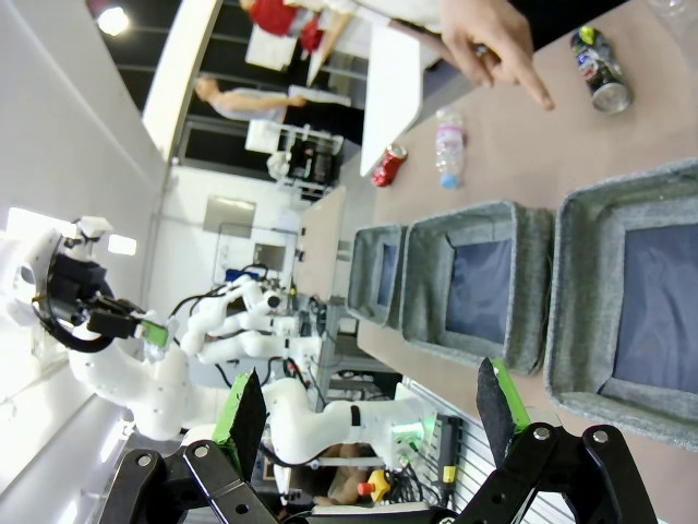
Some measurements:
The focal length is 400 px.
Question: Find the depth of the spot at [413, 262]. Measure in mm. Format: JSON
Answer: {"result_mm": 719}

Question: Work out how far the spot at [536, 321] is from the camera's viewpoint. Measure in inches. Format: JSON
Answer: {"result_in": 18.0}

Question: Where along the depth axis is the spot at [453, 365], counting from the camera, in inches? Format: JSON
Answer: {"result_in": 26.7}

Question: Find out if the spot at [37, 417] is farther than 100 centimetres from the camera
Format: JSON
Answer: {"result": true}

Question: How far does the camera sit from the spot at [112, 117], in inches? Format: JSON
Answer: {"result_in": 122.7}

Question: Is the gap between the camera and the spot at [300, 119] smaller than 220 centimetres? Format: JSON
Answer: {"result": false}

